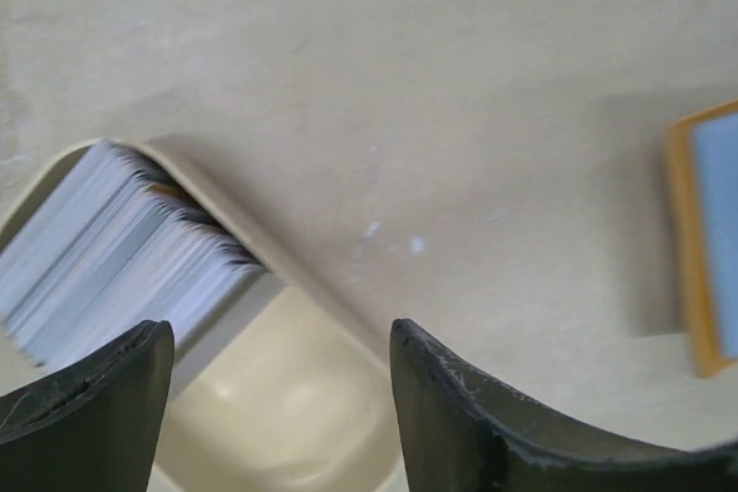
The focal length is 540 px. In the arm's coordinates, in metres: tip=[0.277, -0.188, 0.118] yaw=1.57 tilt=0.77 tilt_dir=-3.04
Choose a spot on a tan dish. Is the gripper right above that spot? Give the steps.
Tan dish: pixel (279, 437)
Spot straight below the gripper: (306, 289)
Gap right in the picture: about -0.017 m
Gap up in the picture: about -0.078 m
Picture right, in the arm's axes = (cos(yaw), sin(yaw)) = (cos(1.57), sin(1.57)) = (0.001, 1.000)
Picture up, in the arm's axes = (-sin(yaw), cos(yaw)) = (-1.000, 0.001)
Move = gap right * picture right + gap up * picture up = -0.017 * (0.001, 1.000) + (-0.078) * (-1.000, 0.001) = (0.078, -0.017) m
Goal = tip + move = (0.277, -0.188) + (0.078, -0.017) = (0.355, -0.205) m
Distance to move = sqrt(0.078^2 + (-0.017)^2) = 0.080 m
Lined up (within 0.02 m)? 0.080 >= 0.02, so no
